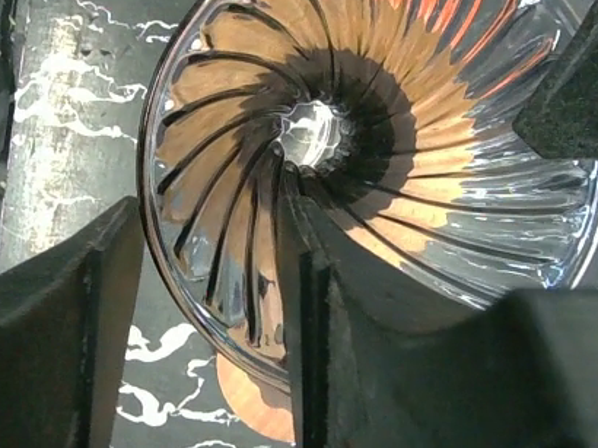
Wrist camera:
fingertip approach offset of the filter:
1.9 inches.
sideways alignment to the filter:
1.8 inches to the right.
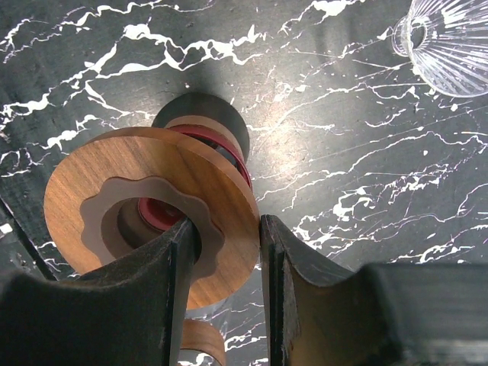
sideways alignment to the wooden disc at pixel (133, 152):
1.4 inches to the left.
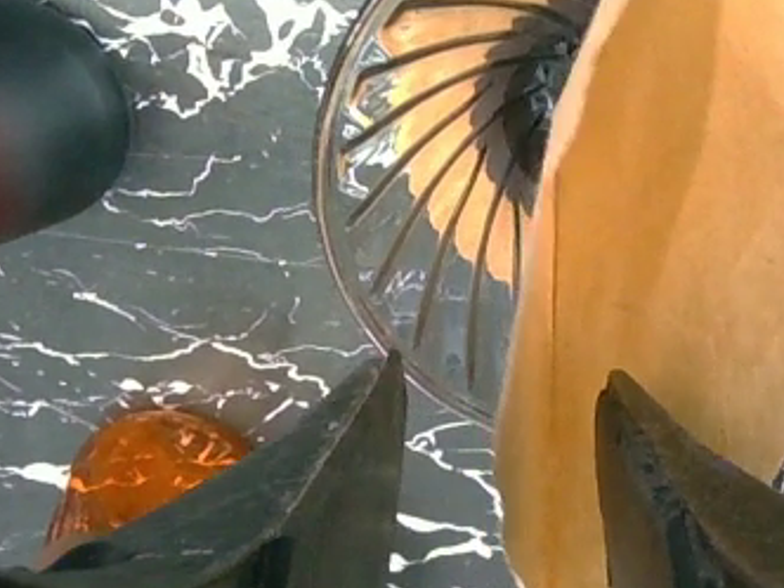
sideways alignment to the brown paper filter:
1.2 inches to the right.
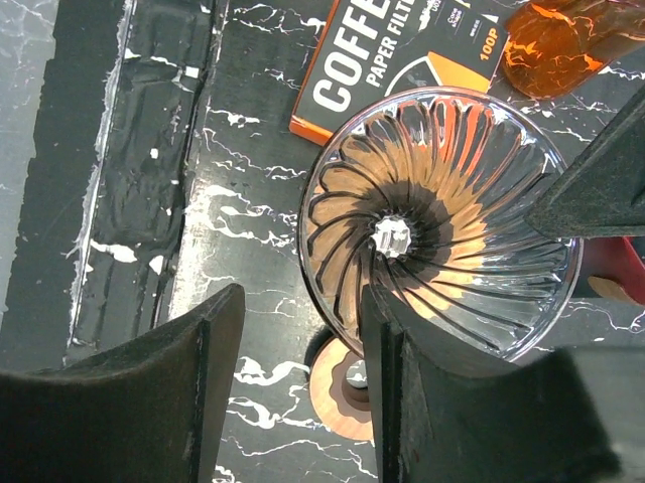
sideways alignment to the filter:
2.3 inches to the right.
